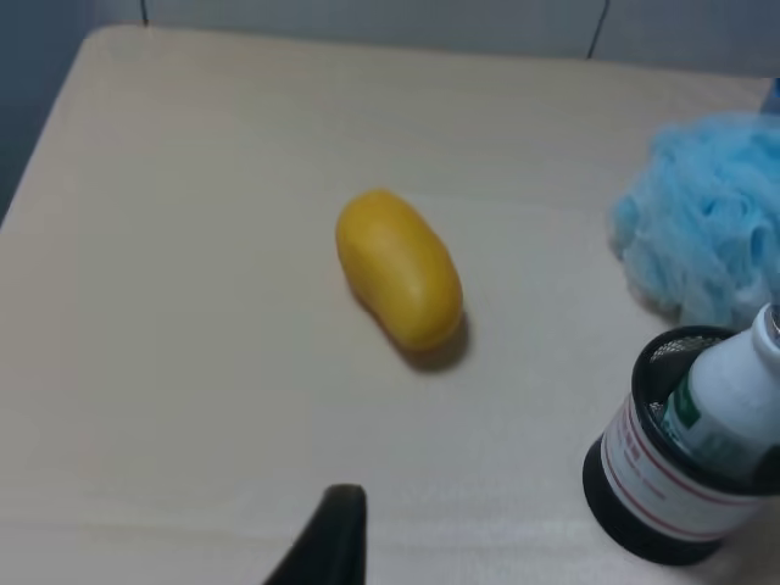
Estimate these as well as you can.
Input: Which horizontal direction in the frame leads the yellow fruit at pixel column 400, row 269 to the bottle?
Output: Right
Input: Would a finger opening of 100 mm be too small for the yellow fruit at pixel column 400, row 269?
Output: No
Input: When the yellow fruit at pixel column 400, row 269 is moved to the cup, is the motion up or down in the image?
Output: Down
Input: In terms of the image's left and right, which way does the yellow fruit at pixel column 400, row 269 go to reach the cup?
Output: Right
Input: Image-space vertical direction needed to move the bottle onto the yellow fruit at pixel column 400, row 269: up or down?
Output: Up
